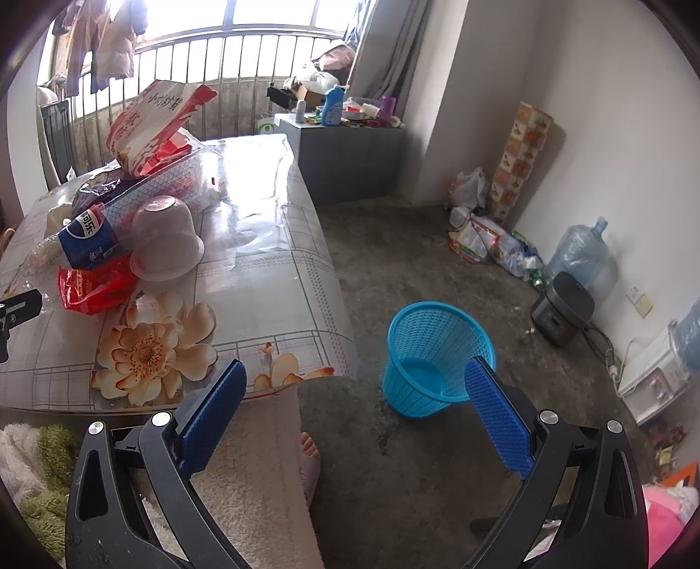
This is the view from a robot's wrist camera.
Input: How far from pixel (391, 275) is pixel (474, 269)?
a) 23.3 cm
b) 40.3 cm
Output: b
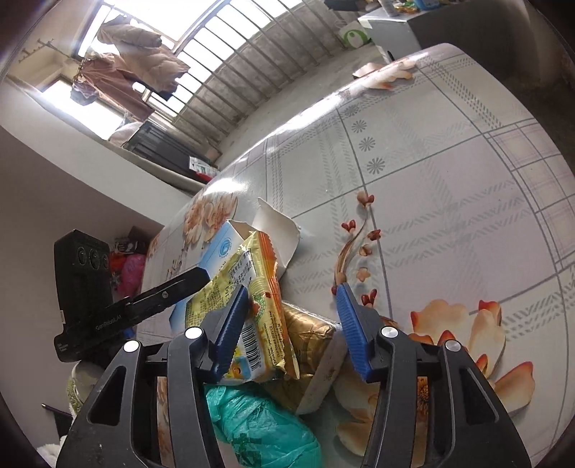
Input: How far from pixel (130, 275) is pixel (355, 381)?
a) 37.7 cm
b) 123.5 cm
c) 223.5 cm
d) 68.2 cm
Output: b
